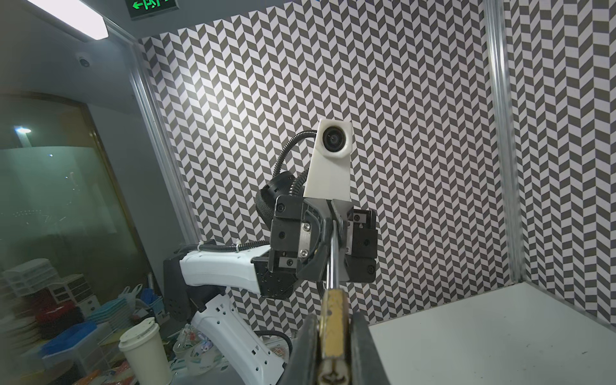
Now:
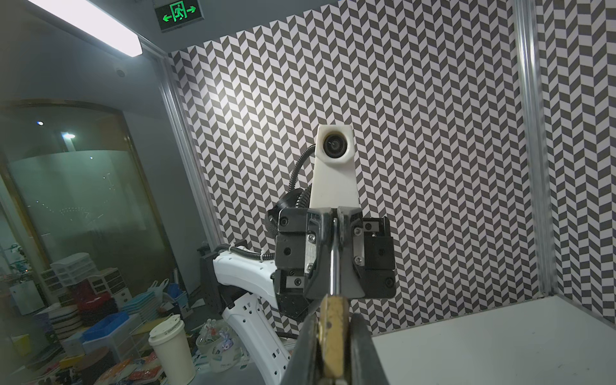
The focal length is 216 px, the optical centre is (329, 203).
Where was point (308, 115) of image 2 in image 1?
[290, 108]
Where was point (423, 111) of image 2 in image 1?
[403, 107]
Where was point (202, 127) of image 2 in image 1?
[177, 119]
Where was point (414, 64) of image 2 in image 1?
[393, 61]
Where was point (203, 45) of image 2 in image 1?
[177, 33]
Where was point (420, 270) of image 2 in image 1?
[401, 262]
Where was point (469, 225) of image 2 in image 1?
[447, 218]
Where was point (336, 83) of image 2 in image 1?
[318, 77]
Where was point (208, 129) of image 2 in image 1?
[184, 121]
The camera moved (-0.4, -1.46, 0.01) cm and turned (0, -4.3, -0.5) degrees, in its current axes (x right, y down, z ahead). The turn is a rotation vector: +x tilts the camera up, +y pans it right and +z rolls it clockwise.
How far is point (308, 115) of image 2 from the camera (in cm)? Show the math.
Same point in image 1: (290, 108)
Lens distortion: small
Without the rotation = (290, 108) rotated by (0, 4.3, 0.5) degrees = (307, 109)
Parallax in y = 109 - 115 = -6 px, too small to triangulate
Estimated depth: about 62.4 cm
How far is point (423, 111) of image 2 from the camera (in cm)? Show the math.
Same point in image 1: (403, 107)
Lens distortion: small
Without the rotation = (403, 107) rotated by (0, 4.3, 0.5) degrees = (422, 105)
Parallax in y = 105 - 111 = -6 px, too small to triangulate
Estimated depth: about 61.7 cm
